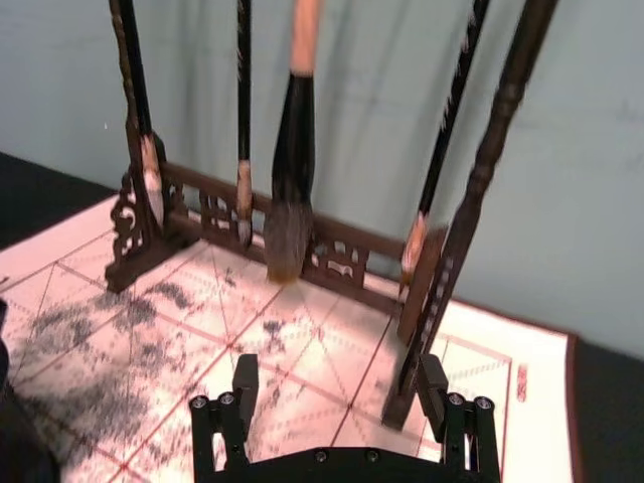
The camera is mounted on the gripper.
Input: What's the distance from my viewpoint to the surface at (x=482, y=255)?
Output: 348 mm.
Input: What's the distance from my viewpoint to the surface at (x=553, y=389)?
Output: 289 mm.
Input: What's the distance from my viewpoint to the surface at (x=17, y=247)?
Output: 370 mm.
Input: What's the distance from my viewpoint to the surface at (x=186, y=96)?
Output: 389 mm.
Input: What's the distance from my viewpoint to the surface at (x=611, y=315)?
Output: 330 mm.
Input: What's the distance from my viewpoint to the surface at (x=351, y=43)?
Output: 308 mm.
